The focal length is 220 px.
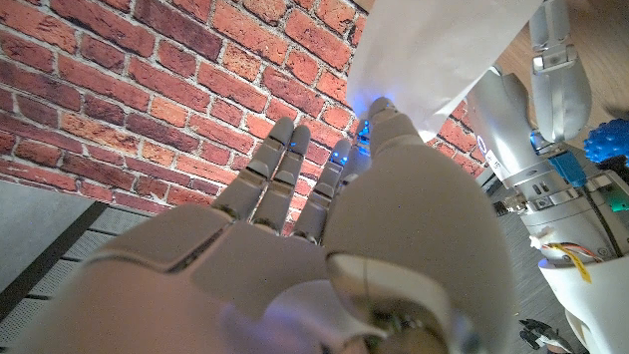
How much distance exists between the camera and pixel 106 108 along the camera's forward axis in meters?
0.605

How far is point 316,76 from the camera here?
2.053 feet

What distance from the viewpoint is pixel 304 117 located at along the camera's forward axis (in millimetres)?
680

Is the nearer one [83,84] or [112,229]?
[83,84]

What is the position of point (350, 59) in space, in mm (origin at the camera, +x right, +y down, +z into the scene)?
(99, -298, 617)

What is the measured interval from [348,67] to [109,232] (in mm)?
1638

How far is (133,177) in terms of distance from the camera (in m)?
0.718

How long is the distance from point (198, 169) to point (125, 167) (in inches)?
8.35

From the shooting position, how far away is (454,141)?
0.798 meters

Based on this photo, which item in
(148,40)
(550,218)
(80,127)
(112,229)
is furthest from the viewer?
(112,229)

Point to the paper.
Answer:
(445, 47)

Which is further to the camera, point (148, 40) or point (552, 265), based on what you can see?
point (148, 40)

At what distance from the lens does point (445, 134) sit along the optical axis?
777mm

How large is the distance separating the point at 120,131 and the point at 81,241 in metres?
1.085

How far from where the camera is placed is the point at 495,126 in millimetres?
220

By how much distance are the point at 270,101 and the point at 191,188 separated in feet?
1.312

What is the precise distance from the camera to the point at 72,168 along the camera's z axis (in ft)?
2.222

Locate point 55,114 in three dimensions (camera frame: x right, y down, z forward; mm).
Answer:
(-679, -151, 600)
